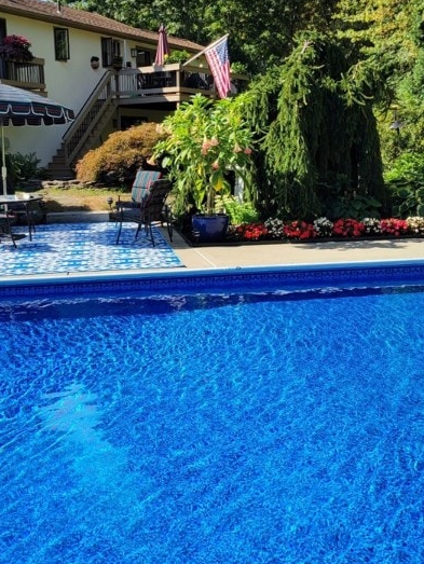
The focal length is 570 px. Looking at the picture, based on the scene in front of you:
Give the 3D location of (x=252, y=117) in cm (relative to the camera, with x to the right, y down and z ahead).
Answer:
(82, -333, 1143)

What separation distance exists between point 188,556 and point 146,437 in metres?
1.40

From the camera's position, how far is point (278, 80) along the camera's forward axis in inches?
450

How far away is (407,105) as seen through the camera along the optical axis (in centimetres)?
1981

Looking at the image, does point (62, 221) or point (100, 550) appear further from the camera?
point (62, 221)

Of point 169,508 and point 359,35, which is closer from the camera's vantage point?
point 169,508

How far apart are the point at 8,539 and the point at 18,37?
19.4m

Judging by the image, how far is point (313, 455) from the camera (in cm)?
443

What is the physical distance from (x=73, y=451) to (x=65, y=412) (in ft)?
2.12

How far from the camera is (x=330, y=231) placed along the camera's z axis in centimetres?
1133

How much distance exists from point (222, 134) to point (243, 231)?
1894 millimetres

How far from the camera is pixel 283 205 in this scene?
36.8ft

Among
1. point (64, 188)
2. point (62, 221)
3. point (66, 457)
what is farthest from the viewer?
point (64, 188)

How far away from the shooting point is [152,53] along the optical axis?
27.4 meters

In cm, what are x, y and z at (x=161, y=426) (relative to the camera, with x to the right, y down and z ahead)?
(-43, 120, 482)

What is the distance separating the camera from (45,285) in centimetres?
791

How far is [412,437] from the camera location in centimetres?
472

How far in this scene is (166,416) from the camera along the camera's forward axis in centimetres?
499

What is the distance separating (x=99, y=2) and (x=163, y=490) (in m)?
31.0

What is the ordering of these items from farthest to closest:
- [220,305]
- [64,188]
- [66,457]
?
[64,188] → [220,305] → [66,457]

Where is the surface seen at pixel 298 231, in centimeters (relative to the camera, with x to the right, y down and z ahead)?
(163, -97, 1097)

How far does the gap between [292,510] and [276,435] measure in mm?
966

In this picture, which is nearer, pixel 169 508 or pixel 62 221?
pixel 169 508
